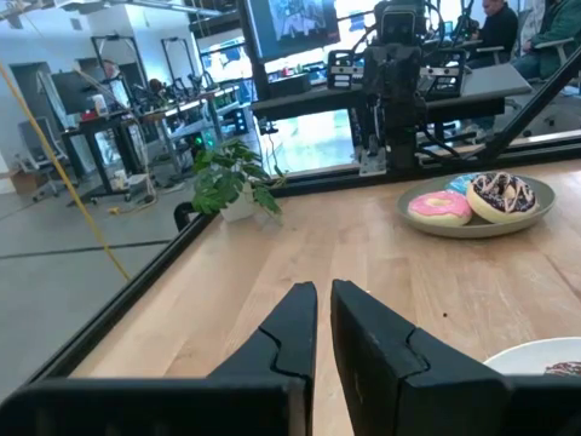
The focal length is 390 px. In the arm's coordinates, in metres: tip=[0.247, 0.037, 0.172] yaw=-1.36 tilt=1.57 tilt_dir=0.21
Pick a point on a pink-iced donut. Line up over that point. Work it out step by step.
Pink-iced donut: pixel (441, 207)
Spot straight below the gripper: below the picture
Offset right in the picture ≈ 0.163 m
Offset up in the picture ≈ 0.366 m
Picture right, in the arm's axes = (cos(yaw), sin(yaw)) = (cos(-1.36), sin(-1.36)) = (0.209, -0.978)
Picture up, in the arm's axes = (-sin(yaw), cos(yaw)) = (0.978, 0.209)
Move = offset right * picture right + offset up * picture up = 0.163 * (0.209, -0.978) + 0.366 * (0.978, 0.209) = (0.392, -0.083) m
New position = tip + move = (0.247, 0.037) + (0.392, -0.083) = (0.639, -0.046) m
Length of the move = sqrt(0.392^2 + (-0.083)^2) = 0.401 m
Lined up before moving (within 0.02 m)? 0.401 >= 0.02, so no
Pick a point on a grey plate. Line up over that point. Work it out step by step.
Grey plate: pixel (478, 229)
Spot straight below the gripper: below the picture
Offset right in the picture ≈ 0.181 m
Offset up in the picture ≈ 0.304 m
Picture right, in the arm's axes = (cos(yaw), sin(yaw)) = (cos(-1.36), sin(-1.36)) = (0.209, -0.978)
Picture up, in the arm's axes = (-sin(yaw), cos(yaw)) = (0.978, 0.209)
Move = offset right * picture right + offset up * picture up = 0.181 * (0.209, -0.978) + 0.304 * (0.978, 0.209) = (0.335, -0.113) m
New position = tip + move = (0.247, 0.037) + (0.335, -0.113) = (0.582, -0.076) m
Length of the move = sqrt(0.335^2 + (-0.113)^2) = 0.354 m
Lined up before moving (within 0.02 m)? 0.354 >= 0.02, so no
